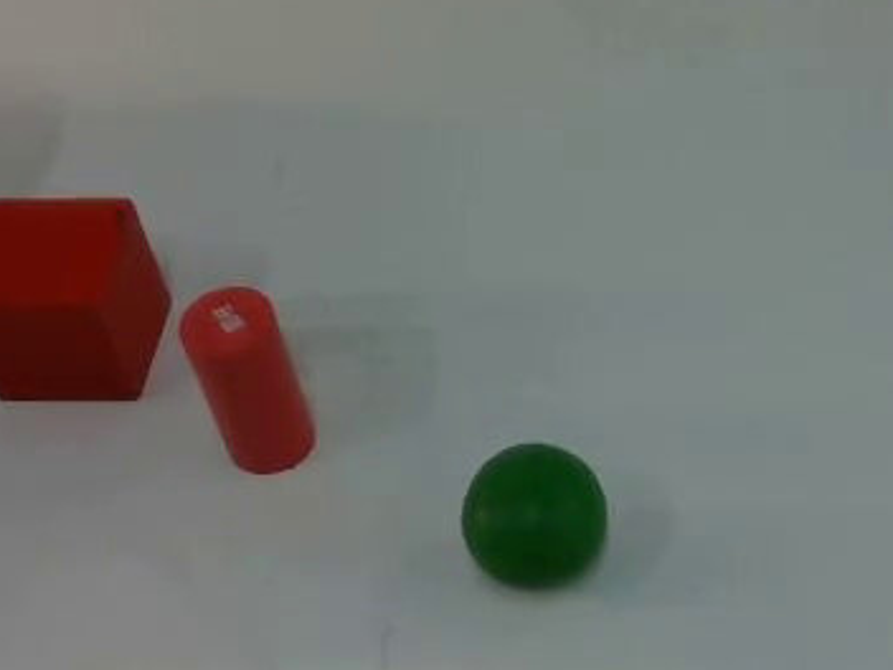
What's the grasp width for the ball? Tell me briefly. Answer: roughly 0.043 meters
In this picture, how far from the camera is the ball? Tell me briefly. Answer: Looks like 0.448 meters.
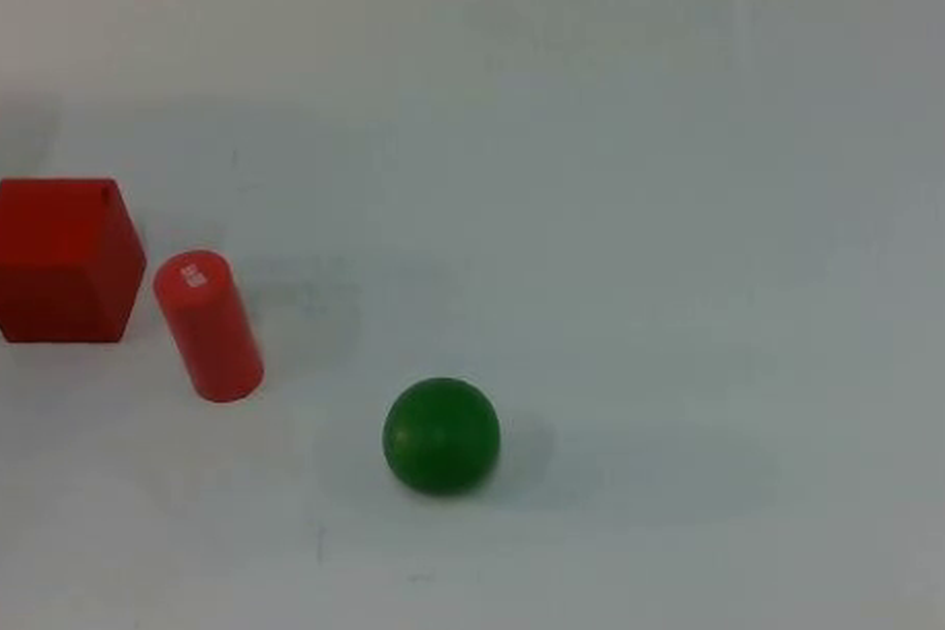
What's the grasp width for the cylinder? Tell me briefly. Answer: roughly 0.028 meters
In this picture, how far from the camera is the cylinder? Tell me briefly. Answer: Looks like 0.470 meters.
